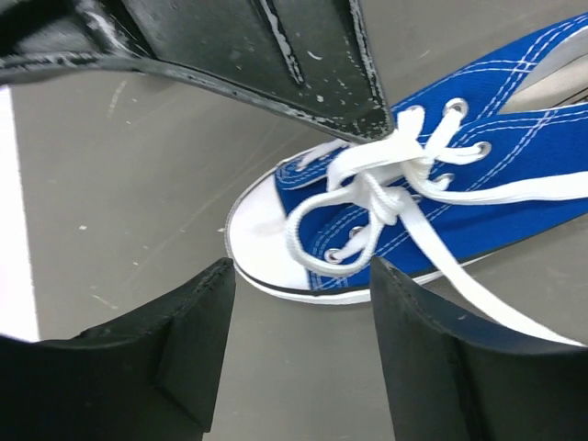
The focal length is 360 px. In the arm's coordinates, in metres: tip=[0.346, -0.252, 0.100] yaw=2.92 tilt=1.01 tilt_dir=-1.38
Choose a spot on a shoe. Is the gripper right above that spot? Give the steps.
Shoe: at (307, 227)
Where the gripper would land: (345, 259)
Gap right in the picture ≈ -0.020 m
Gap up in the picture ≈ 0.017 m
Picture right, in the arm's axes = (cos(yaw), sin(yaw)) = (cos(2.92), sin(2.92)) = (-0.976, 0.220)
Picture up, in the arm's axes = (-sin(yaw), cos(yaw)) = (-0.220, -0.976)
Move = gap right × picture right + gap up × picture up = -0.020 × (-0.976, 0.220) + 0.017 × (-0.220, -0.976) = (0.016, -0.021) m
Target = tip + move = (0.346, -0.252) + (0.016, -0.021) = (0.362, -0.273) m
Length of the move = √(0.016² + (-0.021)²) = 0.026 m
Lined up (within 0.02 m)? 0.026 ≥ 0.02, so no
